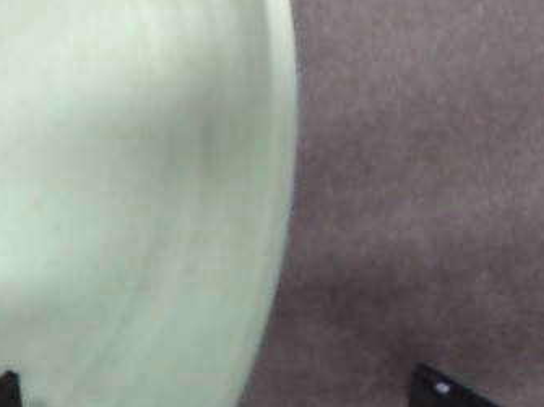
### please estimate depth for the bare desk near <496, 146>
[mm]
273

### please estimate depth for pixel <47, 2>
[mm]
139

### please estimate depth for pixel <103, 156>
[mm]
138

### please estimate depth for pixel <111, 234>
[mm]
137

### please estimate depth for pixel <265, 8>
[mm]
113

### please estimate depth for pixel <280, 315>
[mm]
321

